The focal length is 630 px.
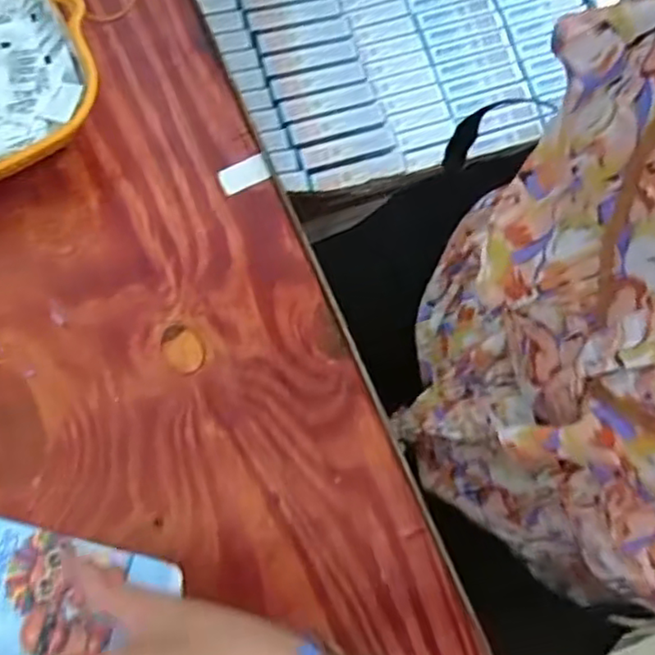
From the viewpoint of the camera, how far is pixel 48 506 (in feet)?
1.137

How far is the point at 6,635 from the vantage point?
1.050 ft

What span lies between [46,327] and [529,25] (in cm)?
62.0

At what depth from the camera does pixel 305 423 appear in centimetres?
38.3

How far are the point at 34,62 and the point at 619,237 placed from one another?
0.309m

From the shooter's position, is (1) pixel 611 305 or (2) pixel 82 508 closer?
(1) pixel 611 305

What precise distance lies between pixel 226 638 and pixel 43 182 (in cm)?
28.0

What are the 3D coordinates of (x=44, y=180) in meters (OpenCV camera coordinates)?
(-0.181, -0.094, 0.371)

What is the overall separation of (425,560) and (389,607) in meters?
0.034

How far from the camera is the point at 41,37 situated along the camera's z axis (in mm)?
333

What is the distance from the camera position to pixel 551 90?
27.77 inches

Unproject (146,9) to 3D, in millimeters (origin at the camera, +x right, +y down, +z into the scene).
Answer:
(-123, -216, 396)

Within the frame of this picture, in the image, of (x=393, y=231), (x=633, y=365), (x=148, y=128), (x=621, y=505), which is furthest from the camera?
(x=393, y=231)

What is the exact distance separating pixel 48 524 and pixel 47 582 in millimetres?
30

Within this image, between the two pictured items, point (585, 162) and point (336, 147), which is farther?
point (336, 147)

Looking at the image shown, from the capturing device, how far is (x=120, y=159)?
0.379 m

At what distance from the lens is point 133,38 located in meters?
0.392

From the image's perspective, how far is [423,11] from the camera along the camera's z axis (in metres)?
0.697

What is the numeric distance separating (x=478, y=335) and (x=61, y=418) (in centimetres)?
26.7

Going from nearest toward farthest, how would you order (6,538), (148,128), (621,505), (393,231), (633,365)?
(633,365)
(621,505)
(6,538)
(148,128)
(393,231)

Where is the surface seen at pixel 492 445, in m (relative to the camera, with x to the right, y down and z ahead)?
(0.098, 0.072, 0.420)

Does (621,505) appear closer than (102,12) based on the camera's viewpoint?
Yes

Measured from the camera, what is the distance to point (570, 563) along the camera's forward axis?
0.433m
